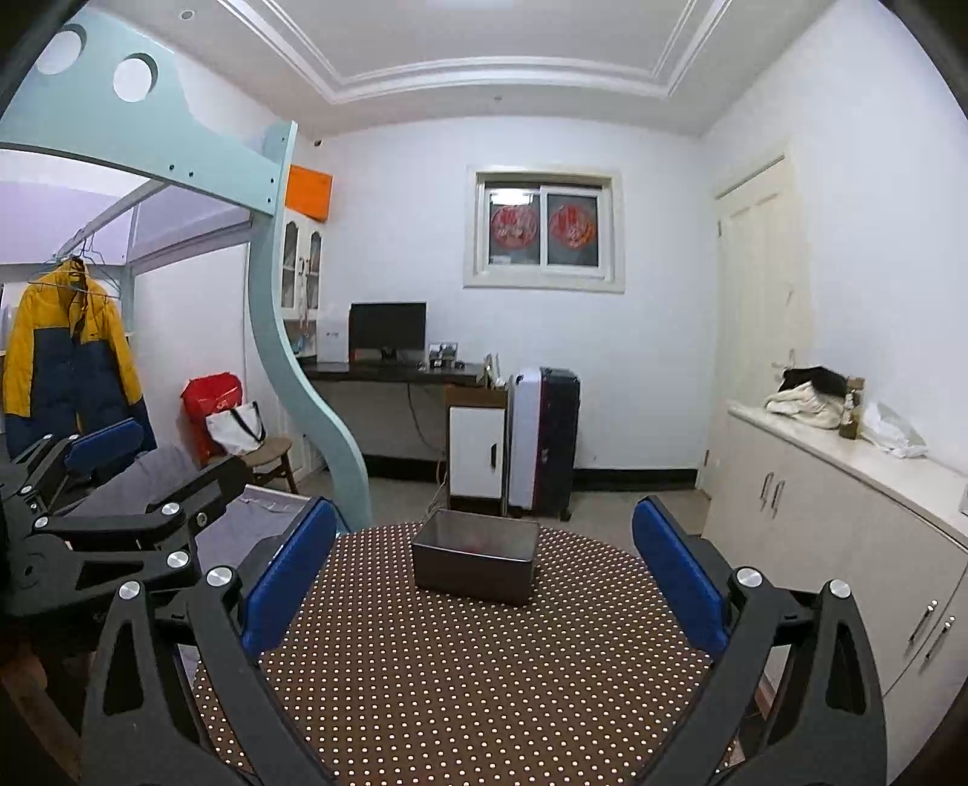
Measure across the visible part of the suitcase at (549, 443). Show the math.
Physical size ≈ 32.4 cm
Edges: (511, 442), (575, 444)
Size in pixels = √((575 - 511)² + (444 - 442)²) = 64 px
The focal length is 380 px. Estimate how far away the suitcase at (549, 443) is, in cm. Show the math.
Depth = focal length × physical size / size in pixels = 380 × 32.4 / 64 = 192.4 cm
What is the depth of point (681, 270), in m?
2.125
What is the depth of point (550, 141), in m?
2.079
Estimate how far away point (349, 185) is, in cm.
223.0
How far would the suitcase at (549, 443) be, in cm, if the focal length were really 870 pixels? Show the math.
Depth = focal length × physical size / size in pixels = 870 × 32.4 / 64 = 440.4 cm
